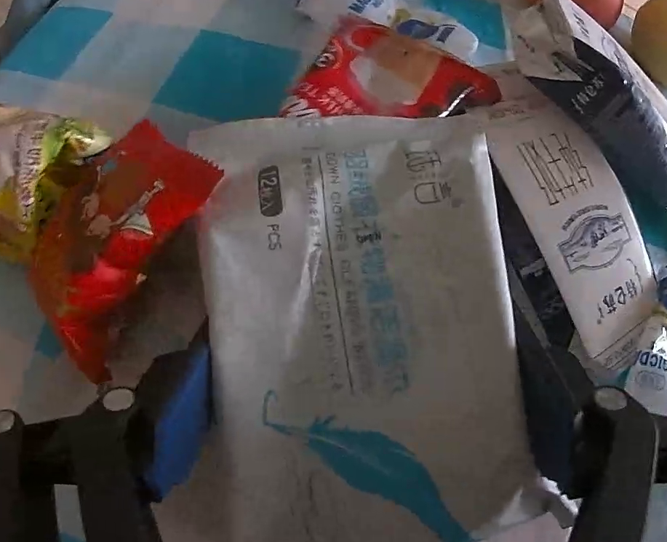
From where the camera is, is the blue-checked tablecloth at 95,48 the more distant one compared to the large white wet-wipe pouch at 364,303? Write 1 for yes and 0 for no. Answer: 1
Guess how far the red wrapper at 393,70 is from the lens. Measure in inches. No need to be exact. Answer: Estimated at 6 inches.
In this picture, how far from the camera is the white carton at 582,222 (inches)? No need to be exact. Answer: Somewhere near 6 inches.
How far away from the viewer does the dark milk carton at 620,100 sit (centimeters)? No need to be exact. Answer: Looks like 14 centimeters.
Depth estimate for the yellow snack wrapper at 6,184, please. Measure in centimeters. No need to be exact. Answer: About 11 centimeters.
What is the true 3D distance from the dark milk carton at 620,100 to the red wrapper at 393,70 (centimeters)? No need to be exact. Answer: ~10 centimeters
